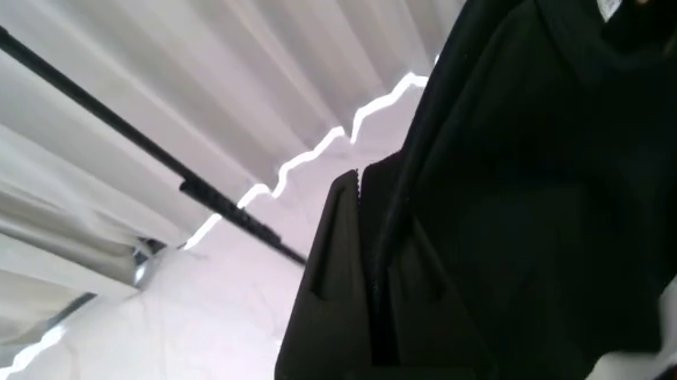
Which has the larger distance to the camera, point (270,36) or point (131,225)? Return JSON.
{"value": "point (131,225)"}
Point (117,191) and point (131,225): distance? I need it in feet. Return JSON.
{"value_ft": 0.6}
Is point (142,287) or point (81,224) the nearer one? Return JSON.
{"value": "point (81,224)"}
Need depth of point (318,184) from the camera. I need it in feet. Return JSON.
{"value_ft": 5.2}
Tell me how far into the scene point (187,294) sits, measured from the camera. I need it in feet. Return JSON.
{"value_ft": 5.2}
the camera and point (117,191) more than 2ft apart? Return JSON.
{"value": true}
